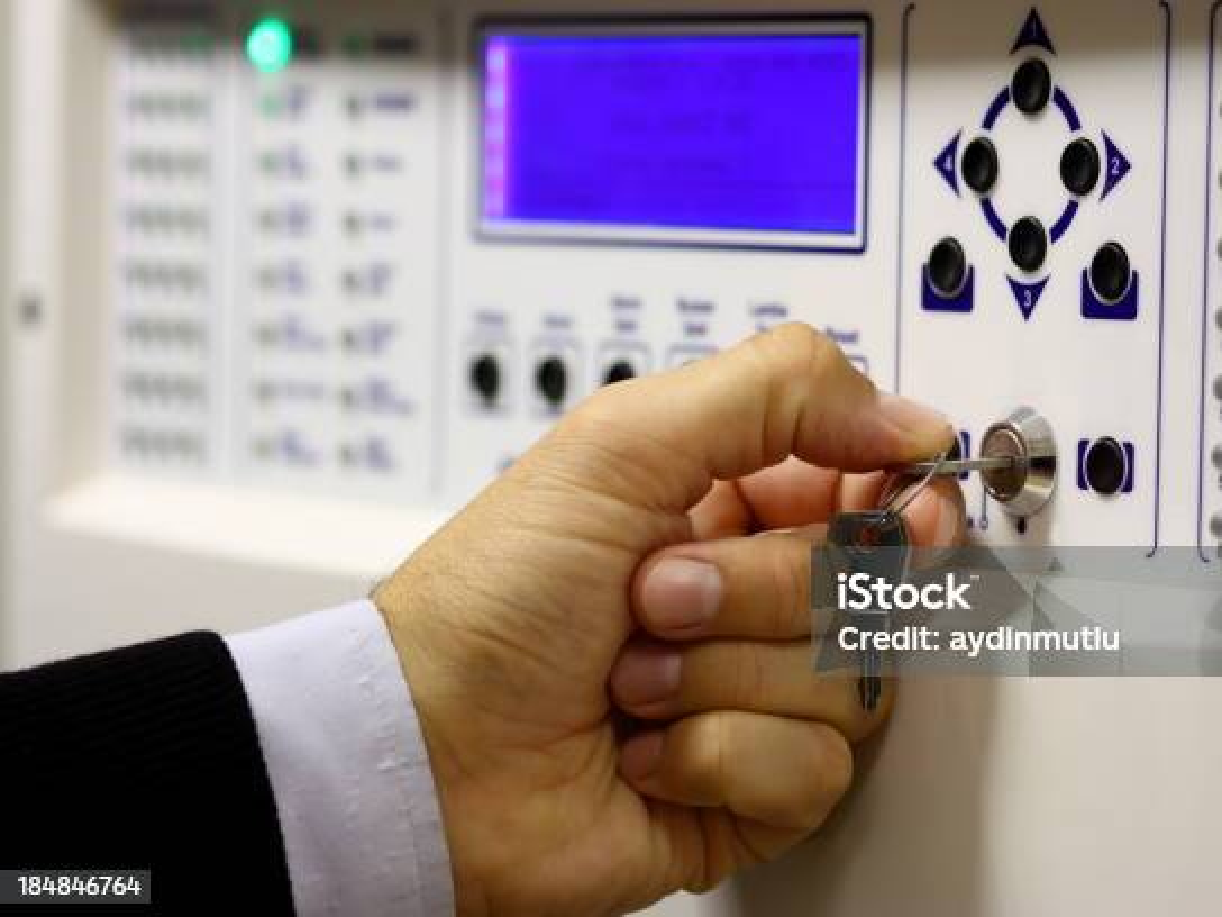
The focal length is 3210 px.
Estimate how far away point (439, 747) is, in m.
0.78
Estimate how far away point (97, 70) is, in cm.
97.0
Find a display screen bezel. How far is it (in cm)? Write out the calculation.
Position in the image: (681, 232)
Endpoints: (479, 138), (865, 129)
Span in the image = √((865 - 479)² + (138 - 129)²) = 386 px
True span ≈ 9.9 cm
Depth = focal length · true span / span in the image = 3210 · 9.9 / 386 = 82.3 cm
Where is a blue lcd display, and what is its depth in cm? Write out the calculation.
Position in the image: (672, 129)
Endpoints: (484, 129), (861, 133)
Span in the image = √((861 - 484)² + (133 - 129)²) = 377 px
True span ≈ 9.8 cm
Depth = focal length · true span / span in the image = 3210 · 9.8 / 377 = 83.4 cm
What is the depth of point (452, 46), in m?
0.88
